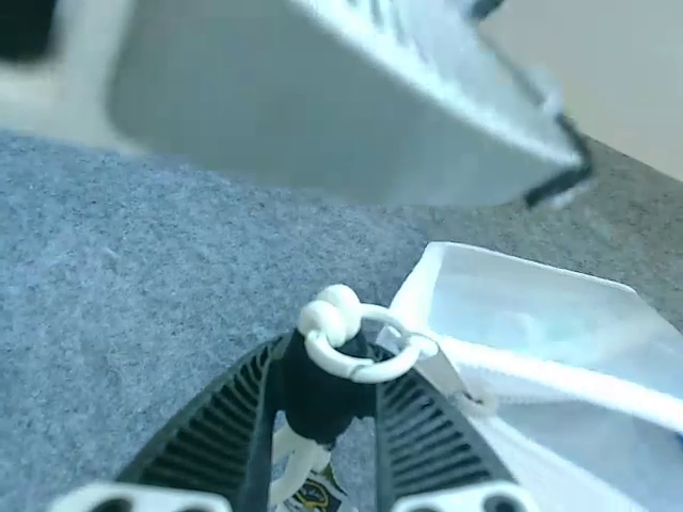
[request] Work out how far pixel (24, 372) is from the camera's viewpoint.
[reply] Roughly 0.228 m.
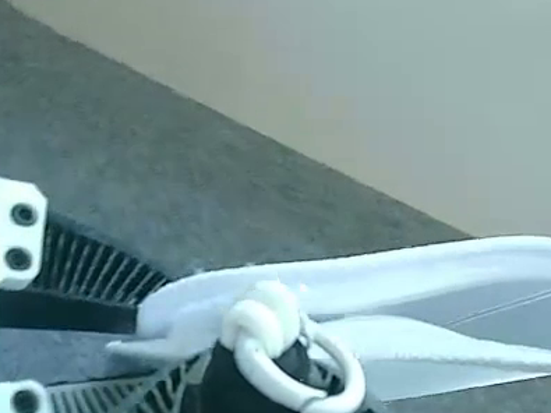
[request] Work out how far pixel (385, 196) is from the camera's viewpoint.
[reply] Roughly 0.543 m.
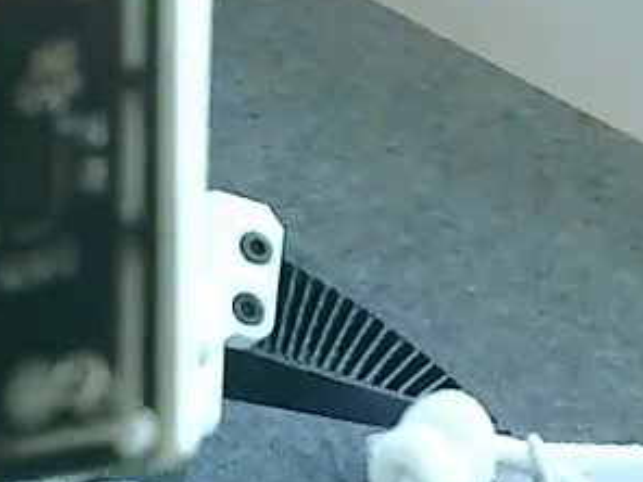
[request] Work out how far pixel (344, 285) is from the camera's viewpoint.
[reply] Roughly 0.399 m.
